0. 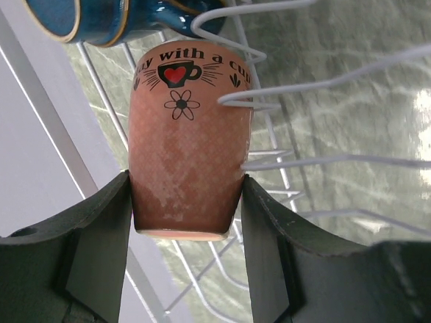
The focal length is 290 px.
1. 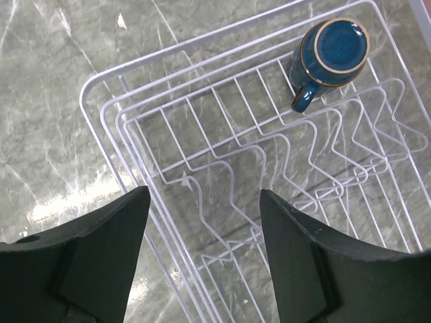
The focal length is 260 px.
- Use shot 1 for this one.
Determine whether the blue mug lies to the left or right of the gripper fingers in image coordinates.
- Right.
